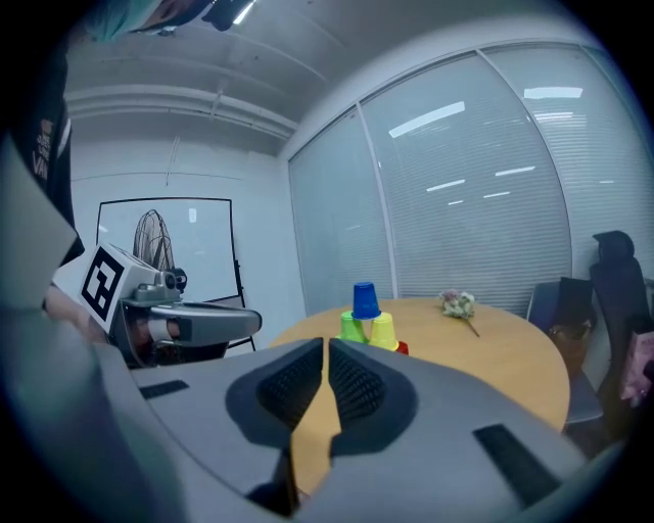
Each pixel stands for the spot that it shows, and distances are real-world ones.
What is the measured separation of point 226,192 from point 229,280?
1031mm

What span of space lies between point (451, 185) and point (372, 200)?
533 millimetres

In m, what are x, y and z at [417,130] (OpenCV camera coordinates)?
(0.594, -0.870, 0.761)

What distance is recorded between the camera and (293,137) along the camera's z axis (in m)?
1.67

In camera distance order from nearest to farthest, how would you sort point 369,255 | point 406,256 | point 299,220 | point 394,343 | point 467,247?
point 394,343 < point 467,247 < point 406,256 < point 369,255 < point 299,220

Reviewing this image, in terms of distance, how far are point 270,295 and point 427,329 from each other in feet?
5.05

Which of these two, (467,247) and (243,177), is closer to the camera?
(467,247)

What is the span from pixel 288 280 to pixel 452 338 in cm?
168.1

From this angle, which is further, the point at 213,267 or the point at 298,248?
the point at 298,248

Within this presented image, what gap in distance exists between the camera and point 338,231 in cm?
131.7

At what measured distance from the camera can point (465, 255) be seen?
693mm

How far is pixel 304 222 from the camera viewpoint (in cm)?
164.0

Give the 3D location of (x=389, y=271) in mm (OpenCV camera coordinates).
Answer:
(426, 76, 1025)

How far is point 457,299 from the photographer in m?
0.56

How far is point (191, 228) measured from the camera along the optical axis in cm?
103.5

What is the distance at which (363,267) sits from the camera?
3.851ft

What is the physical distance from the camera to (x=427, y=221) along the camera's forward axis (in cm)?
83.0

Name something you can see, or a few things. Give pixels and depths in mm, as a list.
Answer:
- blue cup (365,301): 336 mm
